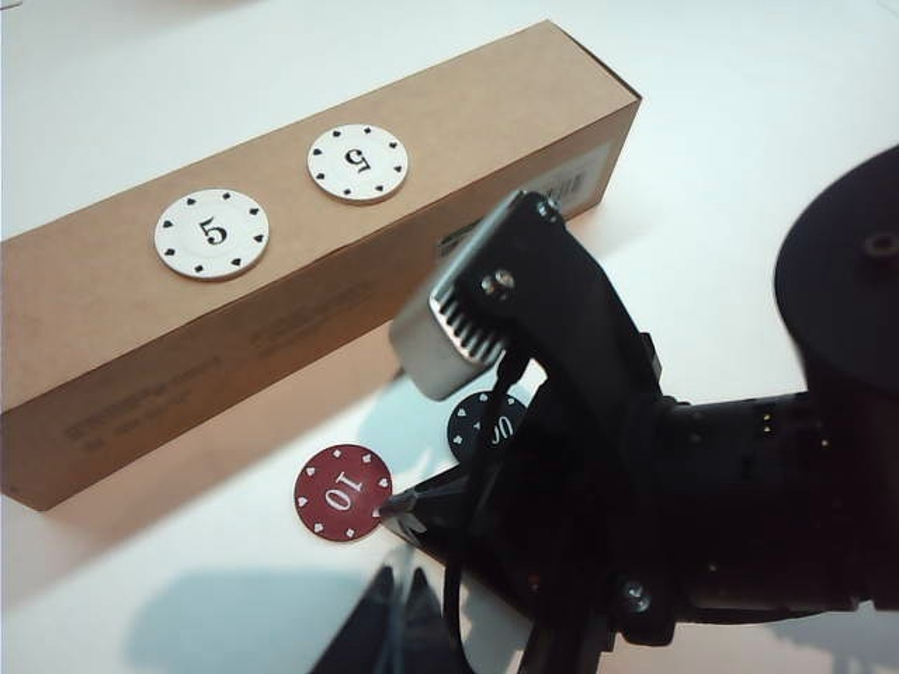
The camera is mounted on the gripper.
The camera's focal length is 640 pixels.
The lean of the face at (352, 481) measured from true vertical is 90°.
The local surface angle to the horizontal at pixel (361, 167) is 1°.
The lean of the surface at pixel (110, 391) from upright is 3°.
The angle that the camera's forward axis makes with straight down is 28°.
